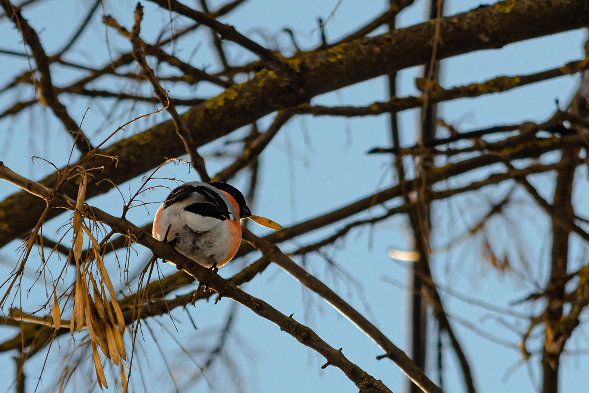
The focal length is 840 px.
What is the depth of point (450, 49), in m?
1.103
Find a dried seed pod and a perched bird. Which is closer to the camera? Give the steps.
Dried seed pod: at (111, 343), depth ≈ 67.5 cm
Perched bird: at (205, 222), depth ≈ 83.6 cm
Compare the depths: 67.5 < 83.6
Answer: dried seed pod
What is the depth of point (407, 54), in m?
1.095
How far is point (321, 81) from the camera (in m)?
1.073
